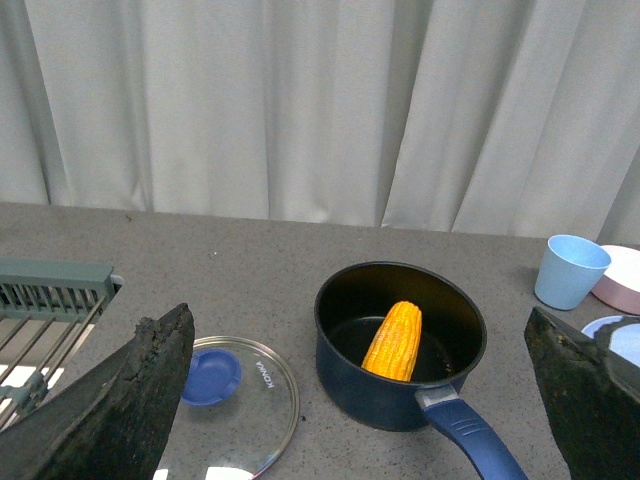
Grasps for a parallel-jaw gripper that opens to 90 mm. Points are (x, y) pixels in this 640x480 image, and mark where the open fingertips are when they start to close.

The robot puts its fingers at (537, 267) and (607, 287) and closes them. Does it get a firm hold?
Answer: Yes

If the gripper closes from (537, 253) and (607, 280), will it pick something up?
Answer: Yes

